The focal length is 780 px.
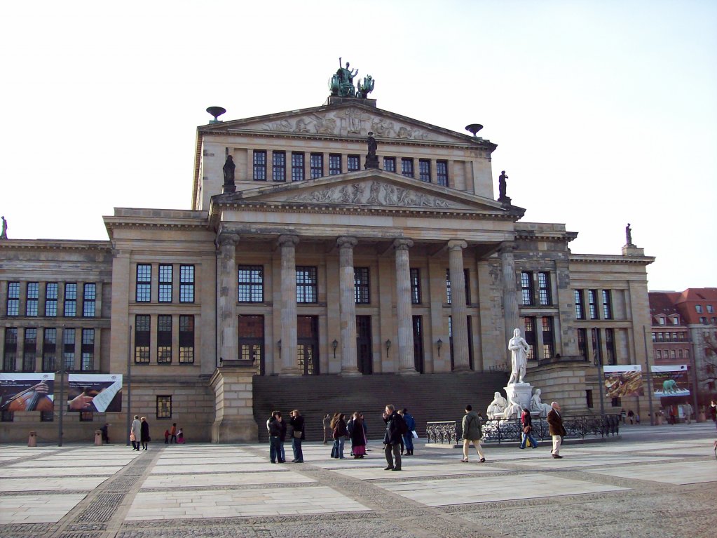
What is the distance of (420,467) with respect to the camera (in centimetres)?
2367

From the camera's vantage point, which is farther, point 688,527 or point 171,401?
point 171,401

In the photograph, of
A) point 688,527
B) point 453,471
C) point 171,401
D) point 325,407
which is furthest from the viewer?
point 171,401

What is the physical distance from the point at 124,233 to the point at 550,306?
115ft

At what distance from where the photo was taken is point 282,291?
5438 cm

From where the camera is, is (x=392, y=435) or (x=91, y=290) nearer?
(x=392, y=435)

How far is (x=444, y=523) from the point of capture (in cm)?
1286

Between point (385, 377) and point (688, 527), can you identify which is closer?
point (688, 527)

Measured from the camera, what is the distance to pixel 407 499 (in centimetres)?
1575

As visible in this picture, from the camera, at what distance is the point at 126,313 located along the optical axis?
5720 cm

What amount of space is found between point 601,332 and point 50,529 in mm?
65804

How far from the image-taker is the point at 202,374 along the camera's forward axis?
57.1m

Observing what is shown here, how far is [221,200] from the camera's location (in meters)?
53.2

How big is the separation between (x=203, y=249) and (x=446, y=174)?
2152 centimetres

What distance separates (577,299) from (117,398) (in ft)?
138

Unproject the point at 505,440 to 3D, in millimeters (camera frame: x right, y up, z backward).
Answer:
(6101, -7117, -32216)

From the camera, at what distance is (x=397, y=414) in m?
22.9

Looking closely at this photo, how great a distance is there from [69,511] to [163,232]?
45.6m

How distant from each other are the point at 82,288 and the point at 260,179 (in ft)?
58.4

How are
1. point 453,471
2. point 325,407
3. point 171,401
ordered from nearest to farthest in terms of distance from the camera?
point 453,471, point 325,407, point 171,401

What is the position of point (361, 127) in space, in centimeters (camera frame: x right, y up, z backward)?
(23, 1167, -6406)

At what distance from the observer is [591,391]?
67429mm

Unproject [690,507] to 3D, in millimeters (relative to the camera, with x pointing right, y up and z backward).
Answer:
(5791, -4163, -13576)
